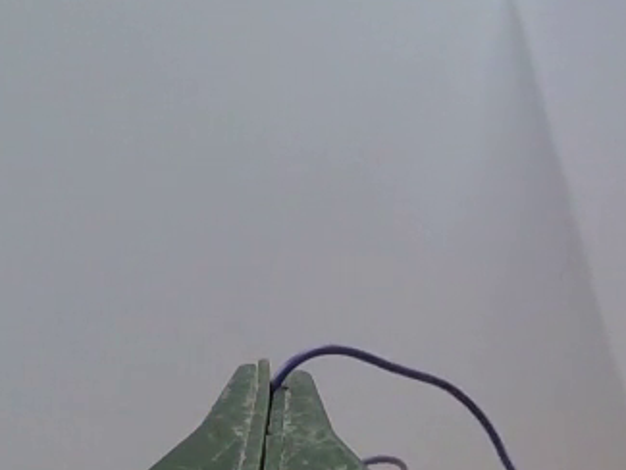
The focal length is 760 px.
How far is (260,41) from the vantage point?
2.451 feet

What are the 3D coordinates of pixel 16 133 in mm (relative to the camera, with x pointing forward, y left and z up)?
(625, 244, 82)

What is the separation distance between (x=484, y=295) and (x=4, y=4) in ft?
1.903

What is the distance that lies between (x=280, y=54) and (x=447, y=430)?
1.474 ft

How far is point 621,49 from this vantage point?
861mm

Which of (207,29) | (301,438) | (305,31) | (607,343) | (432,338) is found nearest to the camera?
(301,438)

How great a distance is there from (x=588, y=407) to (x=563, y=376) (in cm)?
6.5

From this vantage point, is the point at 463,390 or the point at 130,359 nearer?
the point at 130,359

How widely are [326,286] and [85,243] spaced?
0.807 ft

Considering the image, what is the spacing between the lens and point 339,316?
775mm

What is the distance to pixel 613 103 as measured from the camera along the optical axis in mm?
887

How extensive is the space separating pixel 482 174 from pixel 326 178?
0.714 ft

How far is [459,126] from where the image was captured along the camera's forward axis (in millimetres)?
879

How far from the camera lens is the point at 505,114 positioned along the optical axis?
0.919 metres

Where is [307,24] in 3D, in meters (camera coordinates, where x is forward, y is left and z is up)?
(0.777, 0.006, 0.211)

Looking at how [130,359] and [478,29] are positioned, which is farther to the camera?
[478,29]

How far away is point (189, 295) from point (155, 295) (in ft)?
0.109

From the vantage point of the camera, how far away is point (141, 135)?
2.231 ft

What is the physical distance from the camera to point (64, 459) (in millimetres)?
626

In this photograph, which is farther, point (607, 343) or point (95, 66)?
point (607, 343)

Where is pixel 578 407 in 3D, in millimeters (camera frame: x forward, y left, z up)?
(955, -342, -222)

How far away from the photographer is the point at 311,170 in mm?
767

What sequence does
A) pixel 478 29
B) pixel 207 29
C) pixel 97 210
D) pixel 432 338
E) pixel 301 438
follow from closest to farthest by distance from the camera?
pixel 301 438 < pixel 97 210 < pixel 207 29 < pixel 432 338 < pixel 478 29
